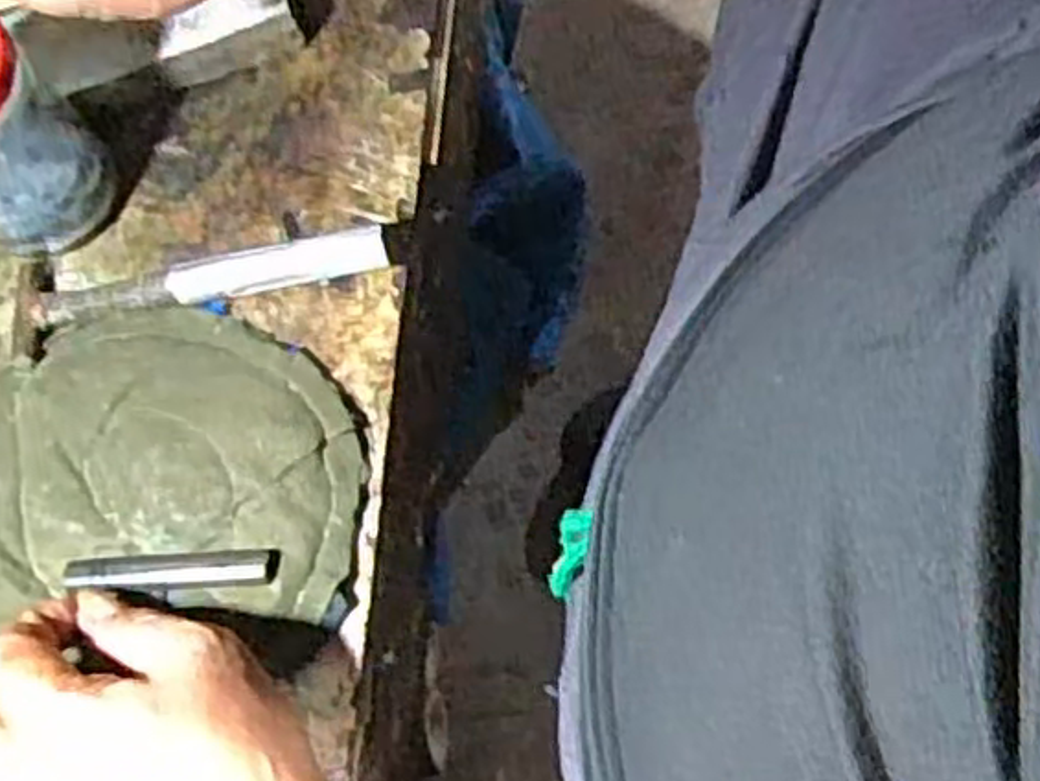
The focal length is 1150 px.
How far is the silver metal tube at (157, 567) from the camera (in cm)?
43.9
